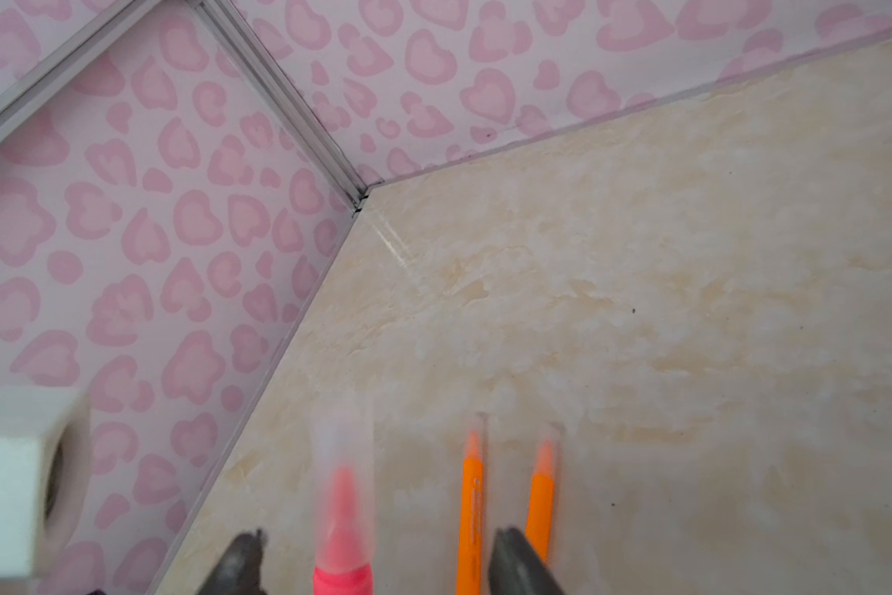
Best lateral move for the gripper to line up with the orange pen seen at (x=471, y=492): right.
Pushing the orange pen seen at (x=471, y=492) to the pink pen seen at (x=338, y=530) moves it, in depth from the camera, closer
